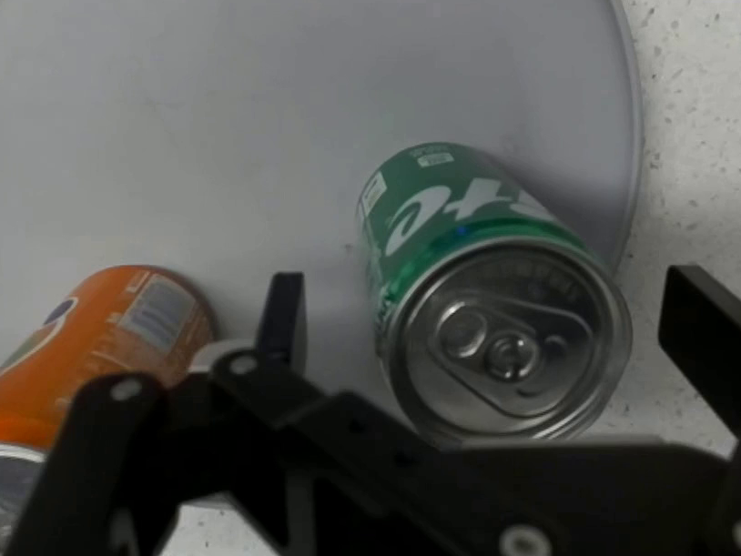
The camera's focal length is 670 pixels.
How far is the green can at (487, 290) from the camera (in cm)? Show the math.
Physical span: about 5.2 cm
Endpoints: (377, 305), (608, 275)
Apparent span = sqrt((608 - 377)^2 + (305 - 275)^2) = 233 px
Distance from the camera = focal length * physical span / apparent span = 670 * 5.2 / 233 = 15.0 cm
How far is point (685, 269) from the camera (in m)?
0.15
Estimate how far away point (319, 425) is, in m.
0.09
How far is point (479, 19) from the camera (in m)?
0.22
